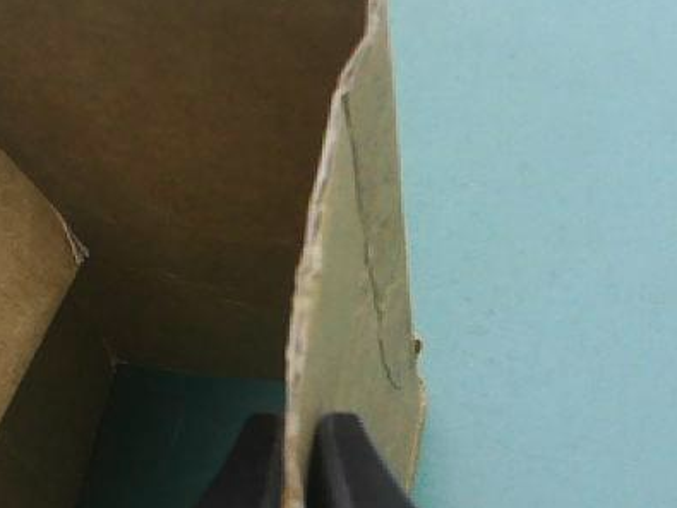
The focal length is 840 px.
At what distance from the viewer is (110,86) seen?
0.488 ft

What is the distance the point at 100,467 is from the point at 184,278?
3.51 inches

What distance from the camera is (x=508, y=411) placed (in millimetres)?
264

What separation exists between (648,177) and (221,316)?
16.1cm

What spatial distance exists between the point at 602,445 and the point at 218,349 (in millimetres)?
117

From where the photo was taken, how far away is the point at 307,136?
0.153 meters

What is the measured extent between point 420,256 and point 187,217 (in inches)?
4.91

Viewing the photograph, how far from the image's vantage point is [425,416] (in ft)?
0.869

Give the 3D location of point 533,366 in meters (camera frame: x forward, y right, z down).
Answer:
(0.270, 0.061, 0.035)

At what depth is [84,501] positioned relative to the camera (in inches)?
10.23

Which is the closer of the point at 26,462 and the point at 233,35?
the point at 233,35

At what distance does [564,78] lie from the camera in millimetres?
323

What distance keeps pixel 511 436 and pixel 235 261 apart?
111 mm

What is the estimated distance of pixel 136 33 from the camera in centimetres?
13.7

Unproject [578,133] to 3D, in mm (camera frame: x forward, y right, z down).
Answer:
(311, 86, -43)

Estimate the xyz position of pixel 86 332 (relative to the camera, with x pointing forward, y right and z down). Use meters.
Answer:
(0.251, -0.076, 0.023)

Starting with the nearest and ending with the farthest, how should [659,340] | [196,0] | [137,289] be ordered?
[196,0] → [137,289] → [659,340]

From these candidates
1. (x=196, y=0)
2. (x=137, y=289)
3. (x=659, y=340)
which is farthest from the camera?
(x=659, y=340)

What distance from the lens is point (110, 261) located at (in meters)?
0.208

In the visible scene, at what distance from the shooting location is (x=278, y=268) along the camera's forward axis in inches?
7.83

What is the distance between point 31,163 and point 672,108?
0.233m

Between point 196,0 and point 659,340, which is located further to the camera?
point 659,340

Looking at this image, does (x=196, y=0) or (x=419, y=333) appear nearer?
(x=196, y=0)
